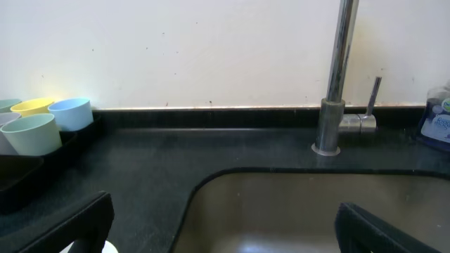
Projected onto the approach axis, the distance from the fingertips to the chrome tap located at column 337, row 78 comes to 28.4 centimeters.
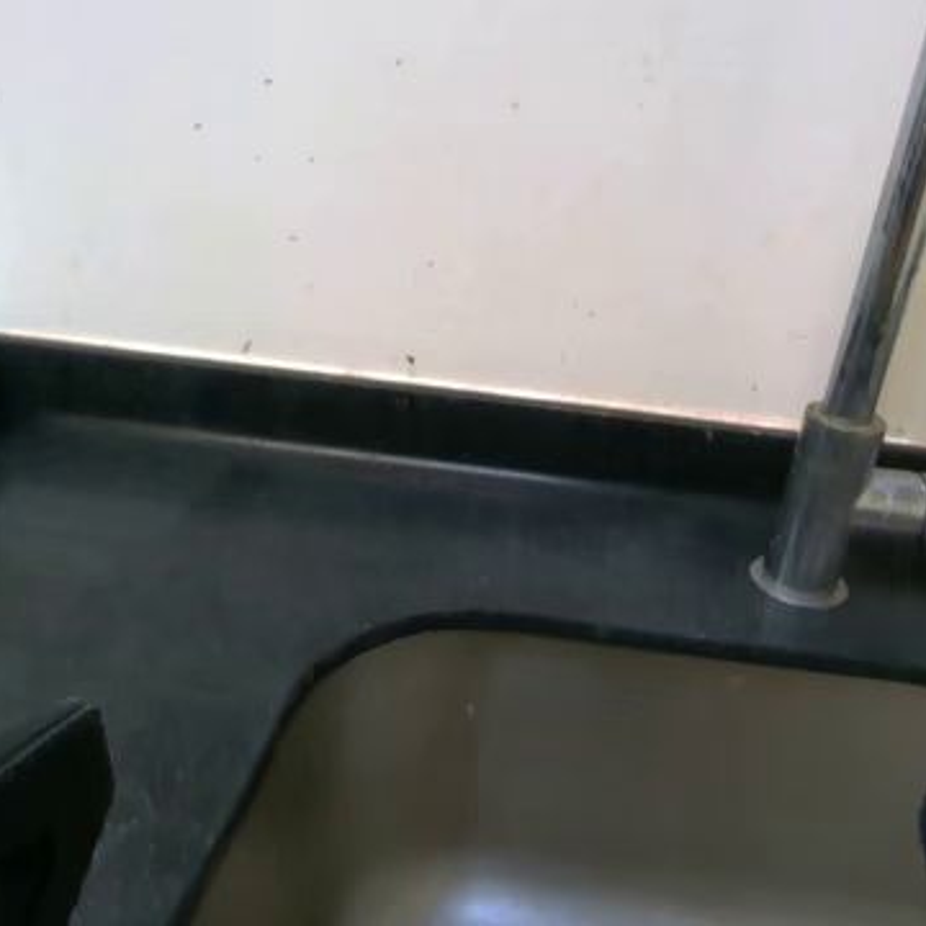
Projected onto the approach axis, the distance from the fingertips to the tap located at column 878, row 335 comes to 28.6 centimeters.
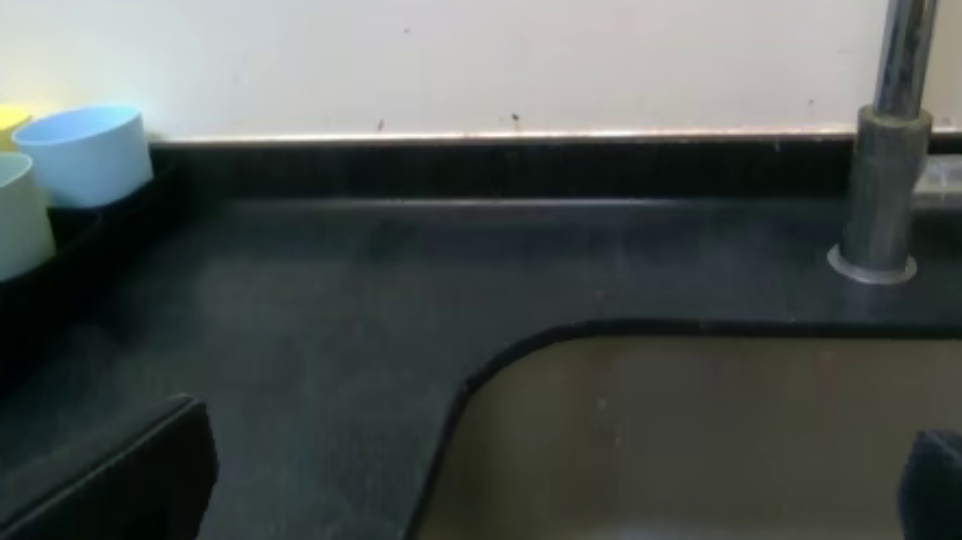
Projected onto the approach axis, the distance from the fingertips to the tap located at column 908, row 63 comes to 28.2 centimeters.
